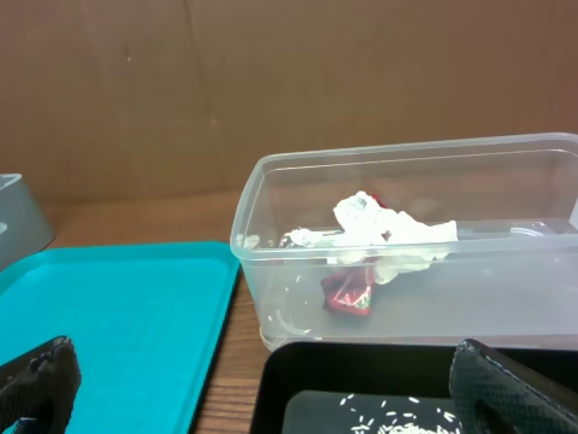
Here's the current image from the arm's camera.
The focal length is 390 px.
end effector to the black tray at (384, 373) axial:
127mm
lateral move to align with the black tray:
right by 83mm
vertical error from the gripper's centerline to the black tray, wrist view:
down by 138mm
